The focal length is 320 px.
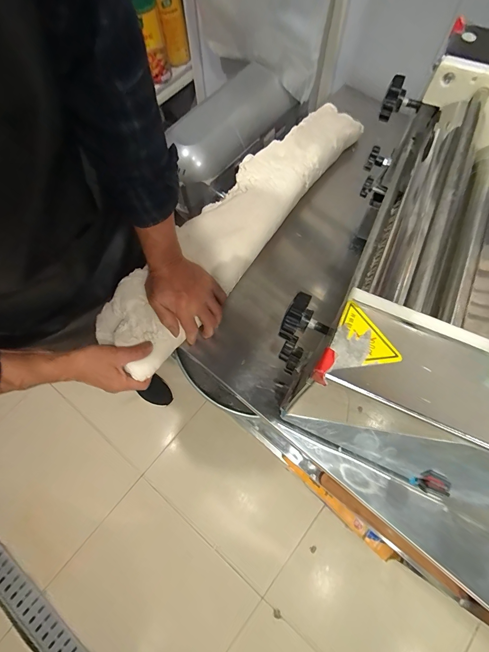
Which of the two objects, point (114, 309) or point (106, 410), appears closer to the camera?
point (114, 309)

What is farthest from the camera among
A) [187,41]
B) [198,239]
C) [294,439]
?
[187,41]

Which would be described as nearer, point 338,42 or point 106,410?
point 338,42

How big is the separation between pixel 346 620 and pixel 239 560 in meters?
0.411

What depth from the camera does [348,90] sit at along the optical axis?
87.3 cm

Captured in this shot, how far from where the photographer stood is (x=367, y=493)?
1.711 ft

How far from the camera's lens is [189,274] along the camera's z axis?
1.786ft

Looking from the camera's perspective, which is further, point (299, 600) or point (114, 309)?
point (299, 600)

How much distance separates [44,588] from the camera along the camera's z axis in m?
1.112

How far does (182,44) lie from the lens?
1044 mm

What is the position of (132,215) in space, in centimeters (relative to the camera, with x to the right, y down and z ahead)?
(-16.2, -15.9, 46.3)

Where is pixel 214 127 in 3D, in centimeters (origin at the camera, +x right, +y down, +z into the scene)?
(-8.0, -53.2, 87.0)

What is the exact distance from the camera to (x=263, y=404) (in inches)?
21.85

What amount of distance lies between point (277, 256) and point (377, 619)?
1.525 meters

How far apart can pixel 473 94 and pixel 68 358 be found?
24.85 inches

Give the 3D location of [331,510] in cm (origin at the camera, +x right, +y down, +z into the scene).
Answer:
(32.2, 68.5, 118.0)

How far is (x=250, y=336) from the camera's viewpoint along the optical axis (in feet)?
1.930

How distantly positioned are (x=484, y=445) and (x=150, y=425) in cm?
134.8

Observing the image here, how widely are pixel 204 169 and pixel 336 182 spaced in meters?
0.503

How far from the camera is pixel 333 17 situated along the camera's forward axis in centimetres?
79.5

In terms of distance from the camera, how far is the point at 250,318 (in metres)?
0.596

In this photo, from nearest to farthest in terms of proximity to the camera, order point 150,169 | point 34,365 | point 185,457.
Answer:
point 150,169 < point 34,365 < point 185,457

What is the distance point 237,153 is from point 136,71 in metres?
0.638
